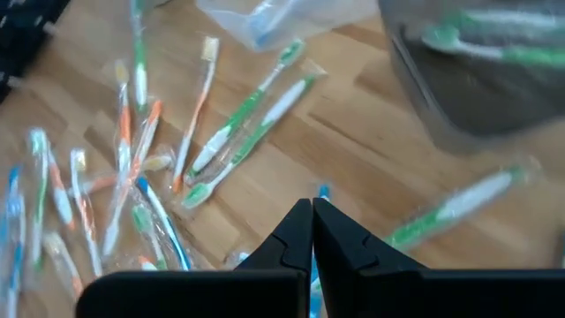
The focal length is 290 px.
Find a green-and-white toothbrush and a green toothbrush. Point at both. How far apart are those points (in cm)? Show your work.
Green-and-white toothbrush: pixel (291, 53), depth ≈ 29.8 cm
Green toothbrush: pixel (139, 212), depth ≈ 31.2 cm
Gap in the image plane ≈ 23.7 cm
Depth gap = 31.2 - 29.8 = 1.4 cm
Total distance = sqrt(gap in the image plane^2 + depth gap^2) = sqrt(23.7^2 + 1.4^2) = 23.7 cm
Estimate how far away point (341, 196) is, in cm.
25.1
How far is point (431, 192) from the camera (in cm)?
22.8
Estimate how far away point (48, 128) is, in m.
0.418
